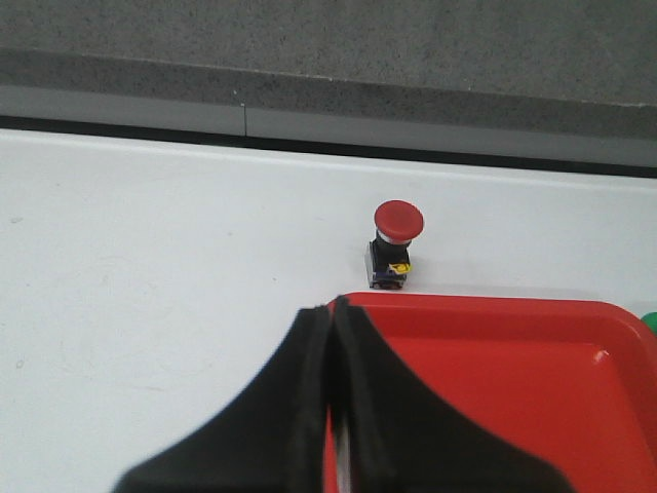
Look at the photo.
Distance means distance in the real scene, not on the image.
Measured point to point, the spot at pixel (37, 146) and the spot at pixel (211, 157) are 7 in apart.
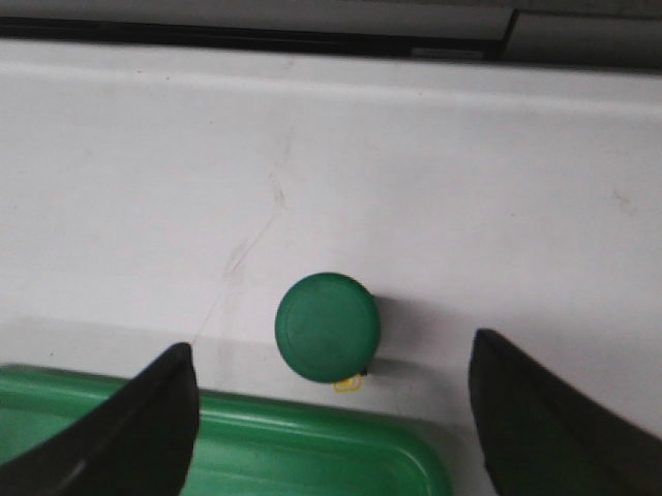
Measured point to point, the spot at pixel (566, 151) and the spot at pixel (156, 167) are 9 in apart.
